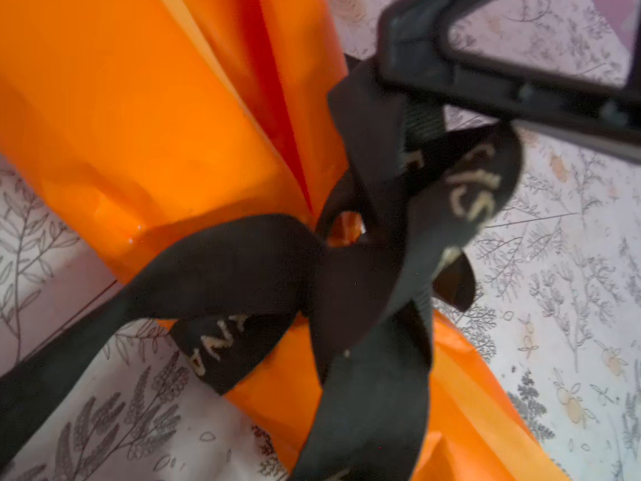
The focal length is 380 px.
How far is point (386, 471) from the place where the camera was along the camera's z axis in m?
0.085

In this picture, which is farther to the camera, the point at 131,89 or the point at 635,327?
the point at 635,327

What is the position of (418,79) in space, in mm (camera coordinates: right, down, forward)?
(21, -33, 95)

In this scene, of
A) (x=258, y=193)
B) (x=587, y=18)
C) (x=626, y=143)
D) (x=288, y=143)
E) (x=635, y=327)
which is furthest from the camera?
(x=587, y=18)

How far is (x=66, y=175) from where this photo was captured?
94 millimetres

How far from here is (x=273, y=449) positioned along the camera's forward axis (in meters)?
0.129

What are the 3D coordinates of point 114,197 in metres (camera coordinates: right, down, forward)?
(-0.057, -0.011, 0.097)

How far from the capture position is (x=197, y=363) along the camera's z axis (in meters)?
0.104

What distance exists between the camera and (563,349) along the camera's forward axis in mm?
242

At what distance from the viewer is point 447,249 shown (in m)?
0.081

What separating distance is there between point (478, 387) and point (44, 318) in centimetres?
13.6

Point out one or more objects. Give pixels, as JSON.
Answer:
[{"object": "black ribbon", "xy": [240, 264]}]

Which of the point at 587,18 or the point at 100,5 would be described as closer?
the point at 100,5

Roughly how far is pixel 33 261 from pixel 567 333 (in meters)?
0.281

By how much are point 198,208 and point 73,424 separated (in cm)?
7.2

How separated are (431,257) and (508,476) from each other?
0.070 metres

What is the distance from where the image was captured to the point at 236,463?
120mm

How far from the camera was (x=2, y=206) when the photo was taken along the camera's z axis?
4.37 inches
